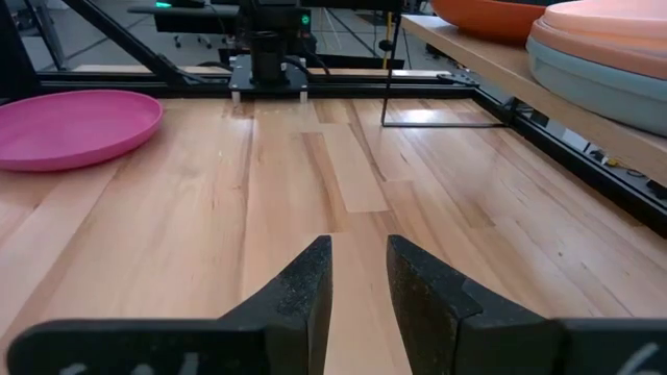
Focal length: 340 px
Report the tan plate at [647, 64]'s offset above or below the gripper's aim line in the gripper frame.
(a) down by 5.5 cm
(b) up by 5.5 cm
(b)
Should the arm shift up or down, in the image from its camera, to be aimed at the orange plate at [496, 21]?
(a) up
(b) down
(a)
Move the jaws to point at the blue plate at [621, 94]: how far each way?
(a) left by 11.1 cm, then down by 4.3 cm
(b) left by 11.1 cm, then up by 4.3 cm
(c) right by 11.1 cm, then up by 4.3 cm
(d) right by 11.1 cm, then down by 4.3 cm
(c)
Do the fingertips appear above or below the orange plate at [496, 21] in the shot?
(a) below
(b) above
(a)
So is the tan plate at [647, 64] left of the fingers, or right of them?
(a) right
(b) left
(a)
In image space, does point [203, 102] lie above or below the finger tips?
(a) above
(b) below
(a)
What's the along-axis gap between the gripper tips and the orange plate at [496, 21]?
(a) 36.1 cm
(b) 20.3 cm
(b)
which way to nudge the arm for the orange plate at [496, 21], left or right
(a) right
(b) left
(a)
